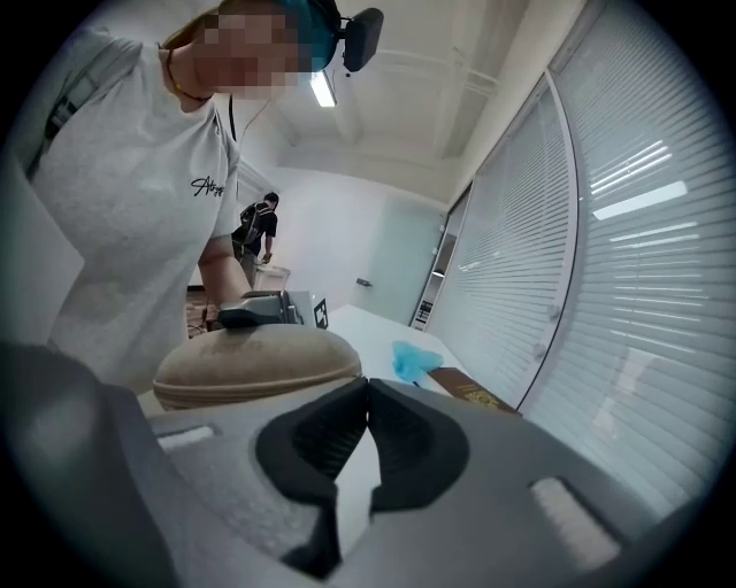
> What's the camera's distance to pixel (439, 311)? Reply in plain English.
Roughly 1.24 m from the viewpoint.
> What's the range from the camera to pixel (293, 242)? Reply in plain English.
2.62 m from the camera.
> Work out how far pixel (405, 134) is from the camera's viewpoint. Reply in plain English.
Close to 2.27 m.
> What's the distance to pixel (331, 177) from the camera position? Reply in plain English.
It's roughly 2.54 m from the lens.
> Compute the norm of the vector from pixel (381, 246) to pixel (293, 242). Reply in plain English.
Somewhere around 1.42 m.
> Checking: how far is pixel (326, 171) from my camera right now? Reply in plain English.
Around 2.56 m.
